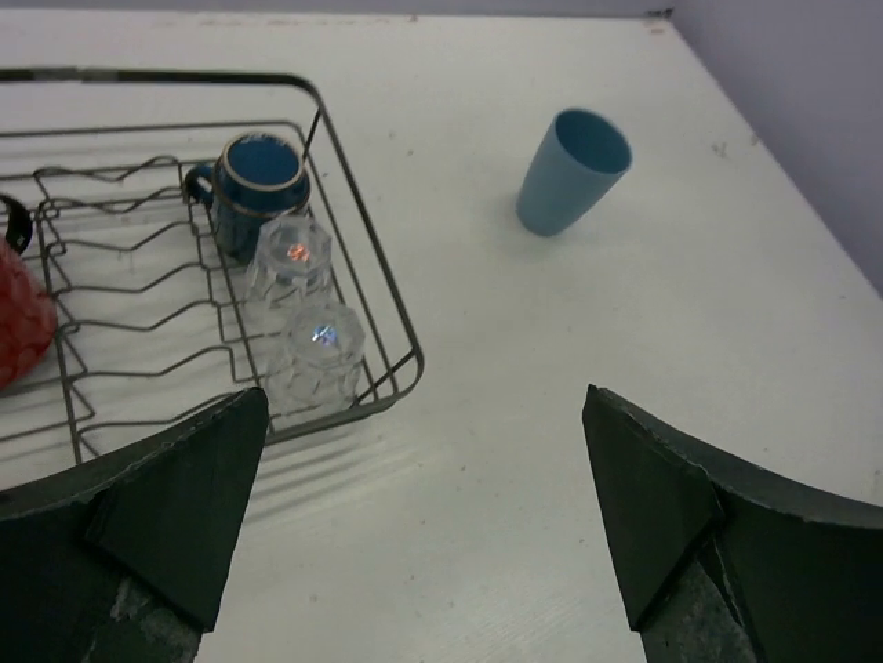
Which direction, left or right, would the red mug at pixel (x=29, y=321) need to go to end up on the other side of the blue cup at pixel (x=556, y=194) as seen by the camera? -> Right
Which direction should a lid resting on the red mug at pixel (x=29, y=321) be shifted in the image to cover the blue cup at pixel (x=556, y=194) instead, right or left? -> Right
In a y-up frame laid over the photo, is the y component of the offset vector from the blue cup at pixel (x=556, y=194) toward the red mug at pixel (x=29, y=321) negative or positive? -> Negative
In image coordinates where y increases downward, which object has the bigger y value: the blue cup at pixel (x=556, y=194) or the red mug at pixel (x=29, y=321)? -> The red mug
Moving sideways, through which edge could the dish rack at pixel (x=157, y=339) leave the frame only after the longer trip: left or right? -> Right
